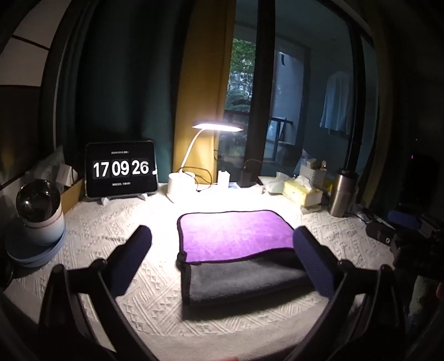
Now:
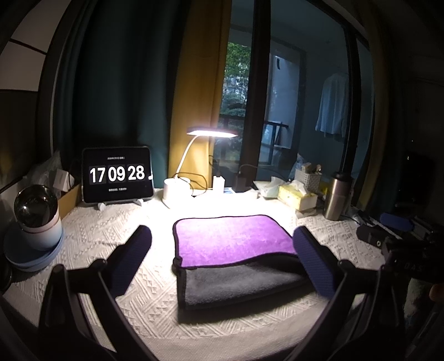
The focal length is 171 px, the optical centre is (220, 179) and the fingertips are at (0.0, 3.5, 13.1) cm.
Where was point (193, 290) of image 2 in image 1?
[197, 286]
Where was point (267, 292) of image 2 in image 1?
[273, 289]
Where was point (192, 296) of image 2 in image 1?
[197, 292]
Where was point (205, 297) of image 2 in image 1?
[210, 293]
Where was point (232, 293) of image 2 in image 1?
[238, 290]
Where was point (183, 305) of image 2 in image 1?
[187, 301]
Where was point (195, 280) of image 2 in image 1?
[200, 276]
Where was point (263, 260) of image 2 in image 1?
[268, 256]
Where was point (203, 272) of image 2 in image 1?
[208, 268]
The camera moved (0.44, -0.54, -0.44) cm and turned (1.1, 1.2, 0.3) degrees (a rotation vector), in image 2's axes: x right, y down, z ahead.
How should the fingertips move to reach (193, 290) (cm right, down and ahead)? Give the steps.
Match in image 1: (197, 286)
Lens distortion: too large to triangulate
Estimated depth ≈ 23.2 cm
Right of the camera ≈ -4.5 cm
Down from the camera ≈ 18.0 cm
From the fingertips = (right, down, depth) − fingertips = (-4.5, 18.0, 23.2) − (0.0, 3.5, 13.1) = (-4.5, 14.5, 10.1) cm
Between the fingers? no
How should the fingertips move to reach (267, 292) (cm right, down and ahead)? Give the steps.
Match in image 1: (273, 289)
Lens distortion: too large to triangulate
Estimated depth ≈ 23.5 cm
Right of the camera ≈ 8.0 cm
Down from the camera ≈ 19.1 cm
From the fingertips = (right, down, depth) − fingertips = (8.0, 19.1, 23.5) − (0.0, 3.5, 13.1) = (8.0, 15.6, 10.4) cm
Between the fingers? no
